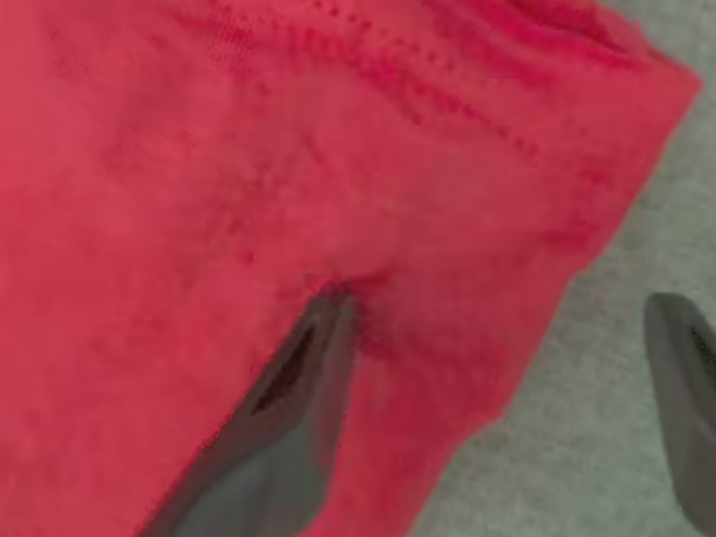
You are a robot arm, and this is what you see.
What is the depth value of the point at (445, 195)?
112 mm

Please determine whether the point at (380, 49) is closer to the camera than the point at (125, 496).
yes

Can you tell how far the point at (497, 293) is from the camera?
119 mm

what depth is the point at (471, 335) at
123 mm

